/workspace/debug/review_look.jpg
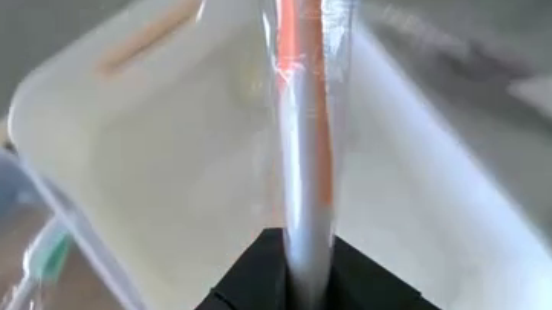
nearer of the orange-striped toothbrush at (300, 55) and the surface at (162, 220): the orange-striped toothbrush at (300, 55)
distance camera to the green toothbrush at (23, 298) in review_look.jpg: 23 cm
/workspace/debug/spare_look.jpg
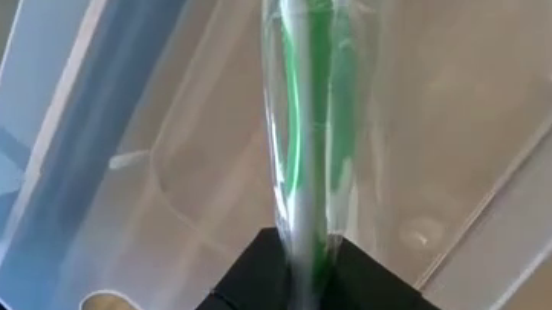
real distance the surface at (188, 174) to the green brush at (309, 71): 12 cm
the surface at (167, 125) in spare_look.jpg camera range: 20 cm
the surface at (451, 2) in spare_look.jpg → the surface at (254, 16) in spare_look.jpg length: 7 cm
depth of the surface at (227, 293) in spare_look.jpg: 7 cm
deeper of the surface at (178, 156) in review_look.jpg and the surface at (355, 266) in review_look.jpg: the surface at (178, 156) in review_look.jpg
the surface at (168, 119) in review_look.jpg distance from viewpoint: 26 cm
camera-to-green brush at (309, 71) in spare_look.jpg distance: 9 cm
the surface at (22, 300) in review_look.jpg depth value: 23 cm
